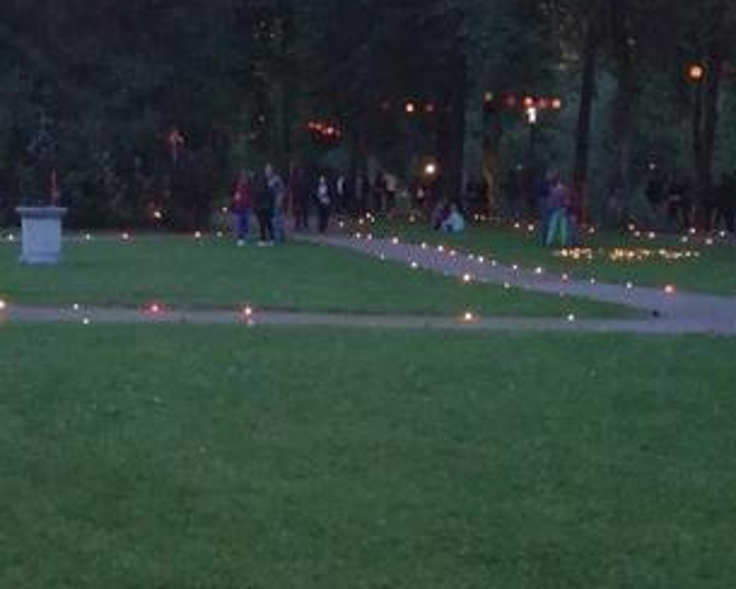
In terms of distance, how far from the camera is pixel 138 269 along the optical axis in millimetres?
28470

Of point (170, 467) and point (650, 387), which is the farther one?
point (650, 387)

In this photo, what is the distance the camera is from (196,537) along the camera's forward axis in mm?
8091

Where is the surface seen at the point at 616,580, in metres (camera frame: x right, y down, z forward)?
(1.09, 1.25, 7.50)

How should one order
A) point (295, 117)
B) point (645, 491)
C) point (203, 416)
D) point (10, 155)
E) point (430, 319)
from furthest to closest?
point (295, 117)
point (10, 155)
point (430, 319)
point (203, 416)
point (645, 491)

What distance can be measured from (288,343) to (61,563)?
8634mm

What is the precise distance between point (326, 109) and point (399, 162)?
1280 centimetres

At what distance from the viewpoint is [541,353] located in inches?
620

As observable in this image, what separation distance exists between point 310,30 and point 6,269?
29918 millimetres

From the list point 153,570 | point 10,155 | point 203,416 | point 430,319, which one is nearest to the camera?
point 153,570

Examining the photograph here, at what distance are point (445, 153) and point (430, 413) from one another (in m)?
44.9

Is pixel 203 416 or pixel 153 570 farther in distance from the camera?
pixel 203 416

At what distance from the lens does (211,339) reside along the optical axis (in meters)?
16.5

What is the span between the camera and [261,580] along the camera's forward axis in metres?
7.34

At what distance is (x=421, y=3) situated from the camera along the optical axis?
54.0 meters

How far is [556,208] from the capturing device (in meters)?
37.6

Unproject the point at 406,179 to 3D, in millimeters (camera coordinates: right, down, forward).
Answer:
(1761, -5238, 77936)

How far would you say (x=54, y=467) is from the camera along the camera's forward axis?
31.7ft

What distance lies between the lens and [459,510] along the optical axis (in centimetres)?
876

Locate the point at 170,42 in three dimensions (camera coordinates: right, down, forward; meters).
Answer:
(-5.48, -6.98, 47.12)

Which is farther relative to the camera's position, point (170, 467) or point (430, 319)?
point (430, 319)

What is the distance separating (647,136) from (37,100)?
38.2 m

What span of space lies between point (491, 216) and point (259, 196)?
21.2 meters
